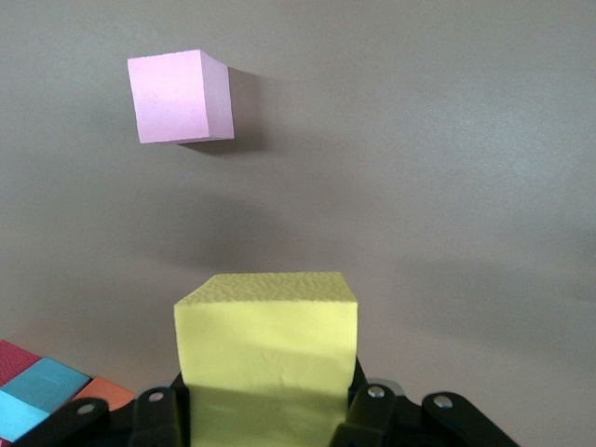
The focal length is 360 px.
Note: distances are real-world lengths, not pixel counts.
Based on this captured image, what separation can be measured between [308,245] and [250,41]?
18.8cm

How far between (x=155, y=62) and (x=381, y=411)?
276mm

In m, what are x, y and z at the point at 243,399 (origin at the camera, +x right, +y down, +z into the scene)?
(-0.018, 0.056, 0.114)

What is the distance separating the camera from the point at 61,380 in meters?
0.402

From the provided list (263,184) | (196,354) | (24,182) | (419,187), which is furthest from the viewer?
(24,182)

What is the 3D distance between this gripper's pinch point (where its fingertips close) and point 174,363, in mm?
279

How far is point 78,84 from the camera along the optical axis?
0.343 metres

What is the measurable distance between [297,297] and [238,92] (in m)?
0.254

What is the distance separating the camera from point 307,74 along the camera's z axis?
1.010 ft

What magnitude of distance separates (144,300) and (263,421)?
1.019 feet

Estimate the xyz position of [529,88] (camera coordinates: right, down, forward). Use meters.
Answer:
(0.182, -0.109, 0.283)

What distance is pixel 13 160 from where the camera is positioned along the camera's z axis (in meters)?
0.373

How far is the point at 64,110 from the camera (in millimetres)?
351

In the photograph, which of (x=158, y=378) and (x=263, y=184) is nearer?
(x=263, y=184)

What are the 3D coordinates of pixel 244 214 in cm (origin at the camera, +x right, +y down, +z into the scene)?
(-5.3, -1.0, 34.5)

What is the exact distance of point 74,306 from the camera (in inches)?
15.80

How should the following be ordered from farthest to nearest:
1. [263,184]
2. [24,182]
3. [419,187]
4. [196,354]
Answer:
[24,182]
[263,184]
[419,187]
[196,354]

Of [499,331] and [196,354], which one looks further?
[499,331]

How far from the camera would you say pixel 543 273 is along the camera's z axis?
0.312 m

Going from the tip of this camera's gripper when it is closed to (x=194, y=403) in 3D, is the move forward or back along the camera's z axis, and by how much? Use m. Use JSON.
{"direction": "back", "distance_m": 0.040}

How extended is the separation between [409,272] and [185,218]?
22.0 centimetres

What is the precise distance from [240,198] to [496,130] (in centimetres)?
22.9

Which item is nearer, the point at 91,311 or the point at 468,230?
the point at 468,230

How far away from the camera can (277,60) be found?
309 millimetres

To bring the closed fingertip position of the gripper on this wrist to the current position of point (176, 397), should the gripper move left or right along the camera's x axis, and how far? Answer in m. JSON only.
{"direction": "left", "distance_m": 0.029}

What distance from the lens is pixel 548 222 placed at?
0.302m

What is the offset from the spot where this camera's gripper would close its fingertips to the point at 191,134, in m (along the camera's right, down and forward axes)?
(-0.073, -0.129, 0.113)
